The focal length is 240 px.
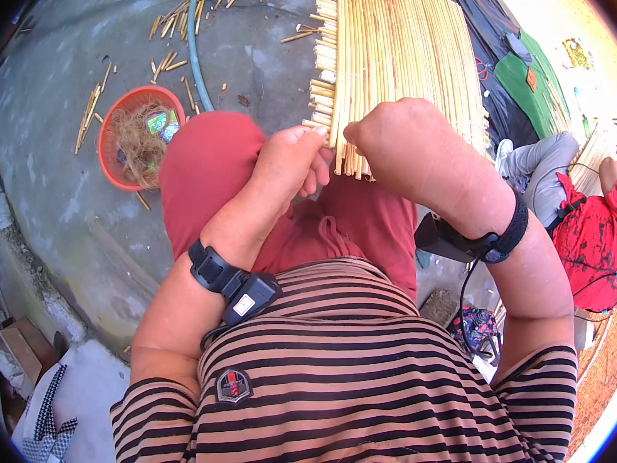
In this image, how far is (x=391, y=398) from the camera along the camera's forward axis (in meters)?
0.138

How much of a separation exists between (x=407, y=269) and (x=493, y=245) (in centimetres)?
25.6

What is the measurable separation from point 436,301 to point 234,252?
0.832m

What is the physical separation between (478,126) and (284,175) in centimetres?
45.1

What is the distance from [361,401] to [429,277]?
828mm

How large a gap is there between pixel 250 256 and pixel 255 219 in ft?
0.155

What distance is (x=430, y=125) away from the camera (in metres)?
0.143

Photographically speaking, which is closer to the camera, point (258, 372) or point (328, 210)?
point (258, 372)

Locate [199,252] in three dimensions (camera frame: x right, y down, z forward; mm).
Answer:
(-107, 21, 217)

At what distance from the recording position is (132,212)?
56.0cm

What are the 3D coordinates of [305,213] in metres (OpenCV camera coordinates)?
(-0.005, -0.031, 0.400)

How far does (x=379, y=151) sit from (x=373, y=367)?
168 mm

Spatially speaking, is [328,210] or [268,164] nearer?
[268,164]

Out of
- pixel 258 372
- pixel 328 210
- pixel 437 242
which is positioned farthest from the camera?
pixel 328 210

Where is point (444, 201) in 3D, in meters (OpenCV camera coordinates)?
(0.093, -0.020, 0.142)

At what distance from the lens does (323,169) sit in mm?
263

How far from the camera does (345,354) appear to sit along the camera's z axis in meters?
0.173

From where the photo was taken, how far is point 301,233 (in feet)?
1.220

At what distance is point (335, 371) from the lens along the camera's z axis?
6.20 inches

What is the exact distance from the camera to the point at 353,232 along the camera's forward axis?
1.227 feet

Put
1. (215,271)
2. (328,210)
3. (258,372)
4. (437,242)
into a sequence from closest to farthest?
(258,372) < (437,242) < (215,271) < (328,210)

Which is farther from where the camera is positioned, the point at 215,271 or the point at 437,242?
the point at 215,271

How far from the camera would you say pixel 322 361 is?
0.164 metres
